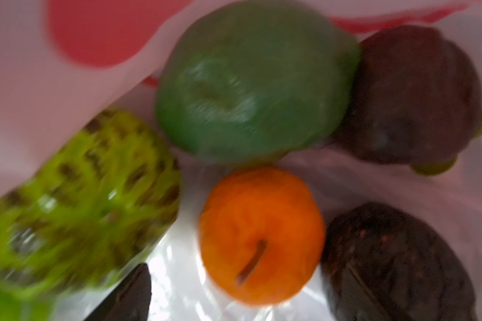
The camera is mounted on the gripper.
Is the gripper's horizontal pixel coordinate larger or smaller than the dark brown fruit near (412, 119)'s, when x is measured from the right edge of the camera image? larger
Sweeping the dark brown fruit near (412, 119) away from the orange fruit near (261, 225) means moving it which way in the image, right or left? right
